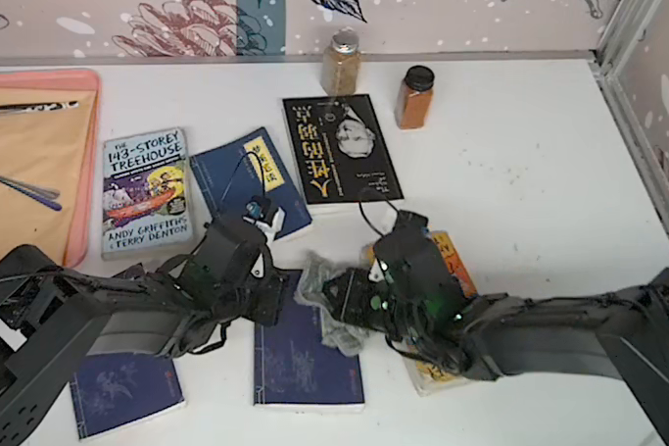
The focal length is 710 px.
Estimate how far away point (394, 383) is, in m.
0.878
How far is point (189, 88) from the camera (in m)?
1.196
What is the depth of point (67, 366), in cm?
49.3
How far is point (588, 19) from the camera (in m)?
1.244
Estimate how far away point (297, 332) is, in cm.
91.1
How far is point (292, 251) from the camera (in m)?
0.996
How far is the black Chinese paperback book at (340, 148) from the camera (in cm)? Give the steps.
Physical size ≈ 14.8 cm
Edges: (295, 160), (384, 137)
Apparent size = √((384 - 295)² + (160 - 137)²) = 92 px
Distance = focal length × physical size / apparent size = 710 × 14.8 / 92 = 114.2 cm
